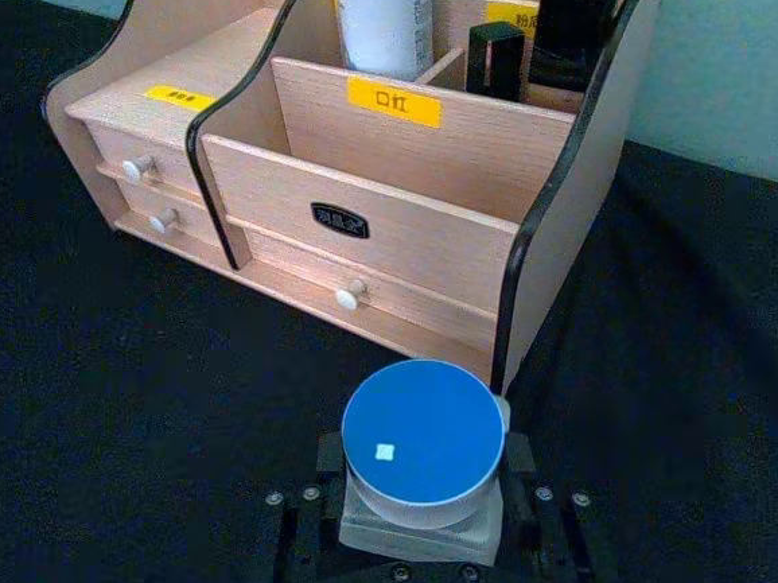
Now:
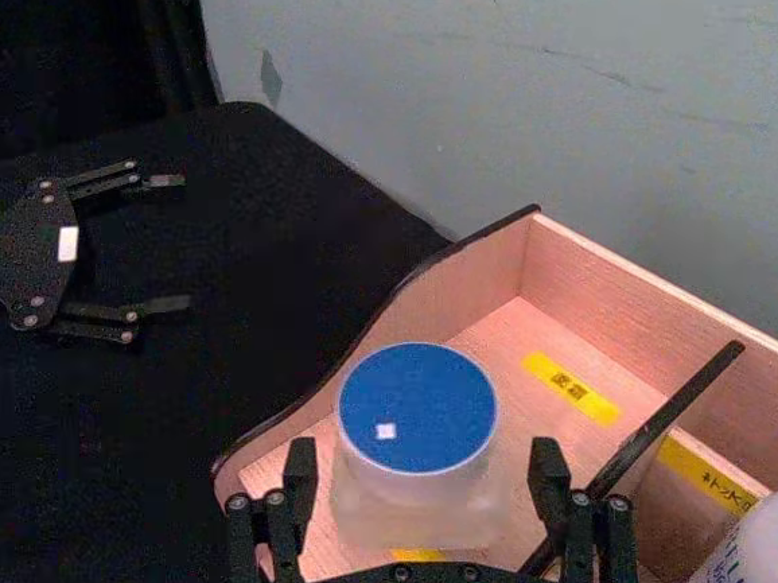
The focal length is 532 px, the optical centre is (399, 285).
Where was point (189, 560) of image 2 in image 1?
[56, 245]
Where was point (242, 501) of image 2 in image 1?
on the gripper
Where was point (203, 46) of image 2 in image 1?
out of view
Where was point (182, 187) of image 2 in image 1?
out of view
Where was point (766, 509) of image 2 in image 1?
out of view
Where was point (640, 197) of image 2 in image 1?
out of view
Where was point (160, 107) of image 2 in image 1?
out of view
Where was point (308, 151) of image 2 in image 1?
[88, 20]
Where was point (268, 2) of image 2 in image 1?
out of view
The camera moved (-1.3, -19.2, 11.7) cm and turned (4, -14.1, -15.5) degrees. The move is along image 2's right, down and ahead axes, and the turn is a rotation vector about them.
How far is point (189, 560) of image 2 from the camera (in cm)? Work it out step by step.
Match in image 1: (56, 245)
Lens distortion: small
Without the rotation = (56, 245) rotated by (-4, 14.1, 15.5) degrees = (234, 221)
Shift in y = 221 - 560 = -339 px
Pixels from centre = 221 - 285 = -64 px
Depth = (focal length * move down - pixels from centre * move ahead) / shift = (532 * (-19.2) - (-64) * 11.7) / (-339) = (-10214.4 - (-748.8)) / (-339) = -9465.6 / (-339) = 27.9 cm
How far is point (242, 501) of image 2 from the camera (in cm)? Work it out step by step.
Match in image 1: it moves with the camera, so can't triangulate
Depth ≈ 13.4 cm
